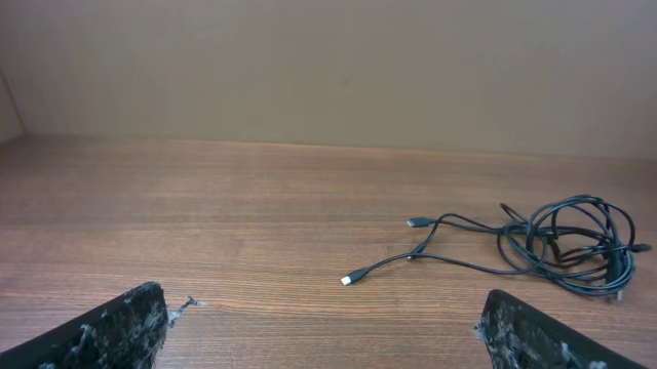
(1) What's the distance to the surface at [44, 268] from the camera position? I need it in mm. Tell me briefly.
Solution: The distance from the camera to the surface at [44, 268] is 324 mm.
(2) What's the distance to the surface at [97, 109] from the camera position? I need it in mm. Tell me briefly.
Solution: The distance from the camera to the surface at [97, 109] is 592 mm.
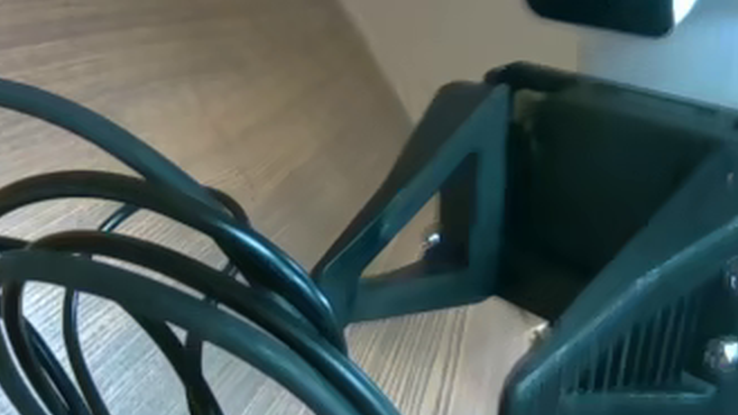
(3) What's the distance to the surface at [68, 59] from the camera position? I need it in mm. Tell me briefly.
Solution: The distance from the camera to the surface at [68, 59] is 423 mm.
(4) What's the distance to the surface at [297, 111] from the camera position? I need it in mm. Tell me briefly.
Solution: The distance from the camera to the surface at [297, 111] is 664 mm.
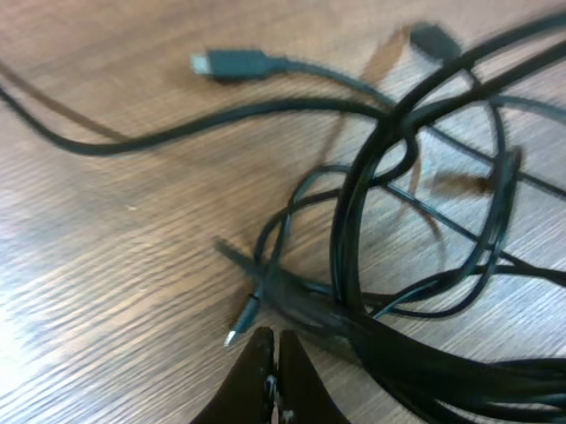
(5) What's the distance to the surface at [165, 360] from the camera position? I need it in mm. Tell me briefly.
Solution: The distance from the camera to the surface at [165, 360] is 152 mm.
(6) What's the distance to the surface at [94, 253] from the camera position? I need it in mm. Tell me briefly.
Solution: The distance from the camera to the surface at [94, 253] is 146 mm.
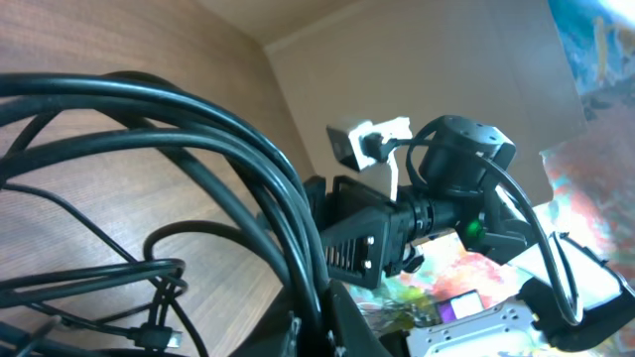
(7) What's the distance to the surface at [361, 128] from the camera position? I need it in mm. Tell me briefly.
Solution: The distance from the camera to the surface at [361, 128] is 247 mm.
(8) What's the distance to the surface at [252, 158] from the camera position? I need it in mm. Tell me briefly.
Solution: The distance from the camera to the surface at [252, 158] is 78 mm.
